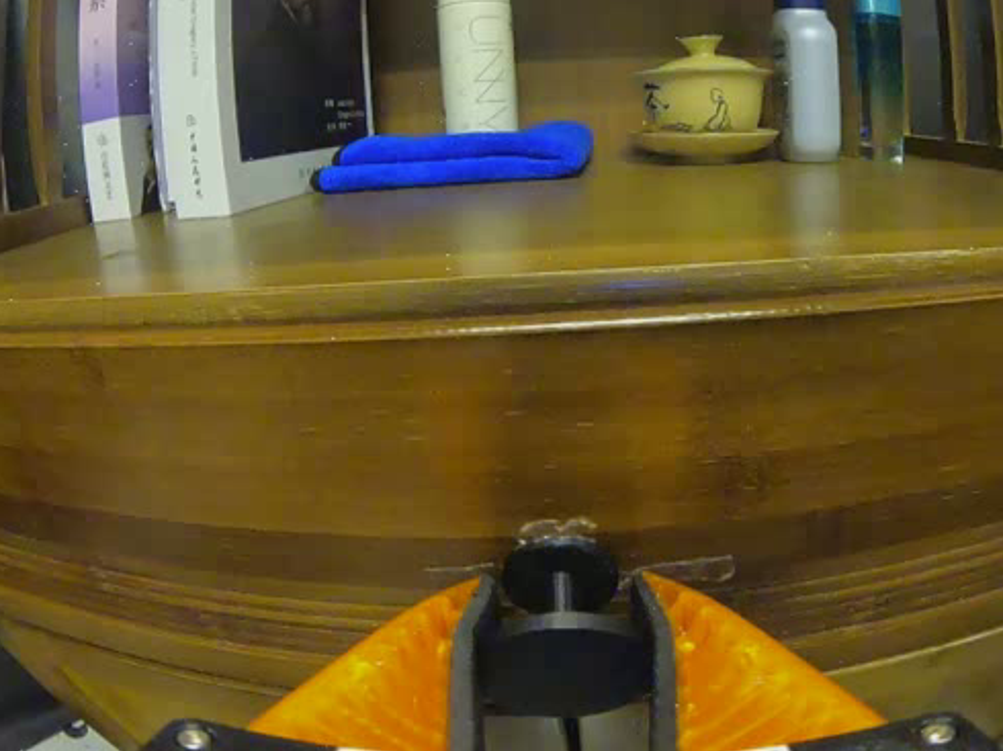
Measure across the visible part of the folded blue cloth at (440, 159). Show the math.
Actual size: about 13.9 cm
Opposite edges: (323, 168), (592, 148)
Size in pixels = sqrt((592 - 323)^2 + (168 - 148)^2) = 270 px
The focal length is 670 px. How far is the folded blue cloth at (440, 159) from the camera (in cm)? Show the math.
Distance = focal length * actual size / size in pixels = 670 * 13.9 / 270 = 34.5 cm
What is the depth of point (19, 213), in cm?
25.1
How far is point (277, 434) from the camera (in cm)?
14.2
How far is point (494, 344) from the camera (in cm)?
13.6
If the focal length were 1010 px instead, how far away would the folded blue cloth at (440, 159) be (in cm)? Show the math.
Distance = focal length * actual size / size in pixels = 1010 * 13.9 / 270 = 52.0 cm
